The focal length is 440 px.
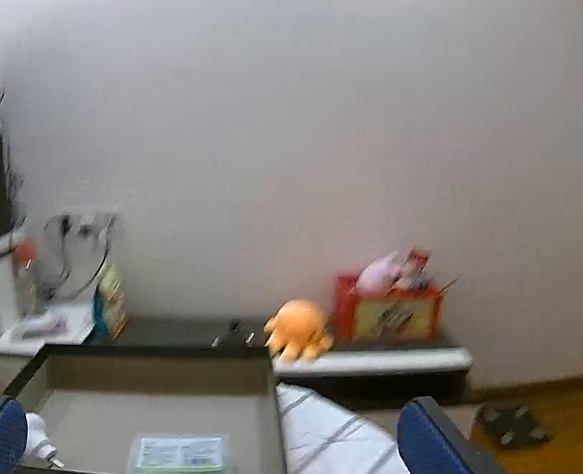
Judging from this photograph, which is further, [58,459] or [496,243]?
[496,243]

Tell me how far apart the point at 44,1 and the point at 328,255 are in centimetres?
136.5

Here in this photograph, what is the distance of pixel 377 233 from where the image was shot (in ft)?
4.964

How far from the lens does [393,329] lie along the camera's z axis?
134.9 cm

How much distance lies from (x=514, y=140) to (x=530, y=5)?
579 millimetres

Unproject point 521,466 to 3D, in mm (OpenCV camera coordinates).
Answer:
(843, 755, 1252)

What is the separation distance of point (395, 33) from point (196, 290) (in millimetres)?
1133

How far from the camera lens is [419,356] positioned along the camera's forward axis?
1.256 m

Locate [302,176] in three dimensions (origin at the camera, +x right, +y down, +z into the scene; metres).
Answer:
(0.038, -0.196, 1.454)

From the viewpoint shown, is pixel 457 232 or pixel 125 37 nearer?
pixel 125 37

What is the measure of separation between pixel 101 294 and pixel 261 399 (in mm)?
963

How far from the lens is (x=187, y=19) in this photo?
52.13 inches

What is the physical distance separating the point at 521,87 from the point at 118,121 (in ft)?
4.816

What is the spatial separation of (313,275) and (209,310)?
0.378 metres

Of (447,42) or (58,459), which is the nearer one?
(58,459)

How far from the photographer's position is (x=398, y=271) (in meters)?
1.434

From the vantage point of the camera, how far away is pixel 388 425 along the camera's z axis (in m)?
1.198

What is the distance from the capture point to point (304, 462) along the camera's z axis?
1.230 feet

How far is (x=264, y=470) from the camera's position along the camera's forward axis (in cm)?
35.5

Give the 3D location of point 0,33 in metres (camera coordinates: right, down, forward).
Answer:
(-1.017, -0.787, 1.251)

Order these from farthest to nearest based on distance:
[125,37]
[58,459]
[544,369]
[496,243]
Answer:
[544,369], [496,243], [125,37], [58,459]

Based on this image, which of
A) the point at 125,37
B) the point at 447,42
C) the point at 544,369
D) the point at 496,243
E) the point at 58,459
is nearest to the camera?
the point at 58,459

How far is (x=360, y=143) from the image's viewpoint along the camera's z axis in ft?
4.765
